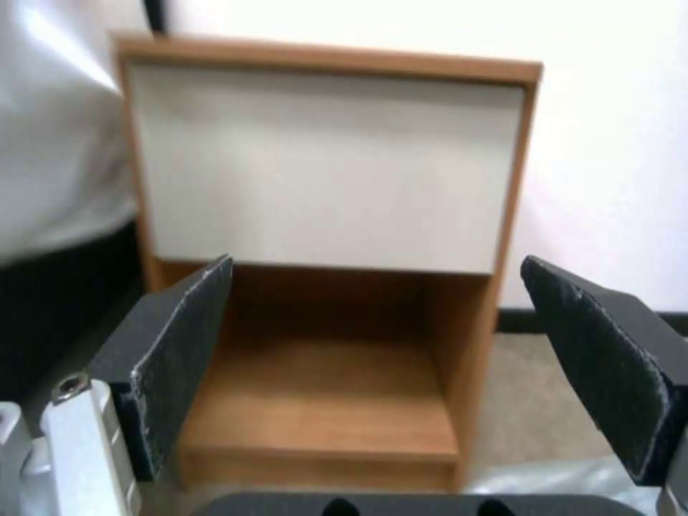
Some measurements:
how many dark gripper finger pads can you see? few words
Two finger pads

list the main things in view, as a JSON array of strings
["wooden cabinet with white panel", "gripper fingers", "white wall", "floor", "shiny silvery plastic-like sheet"]

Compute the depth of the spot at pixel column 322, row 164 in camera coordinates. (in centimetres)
33.3 cm.

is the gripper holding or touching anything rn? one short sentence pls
No, the gripper is open and isn't holding or touching anything.

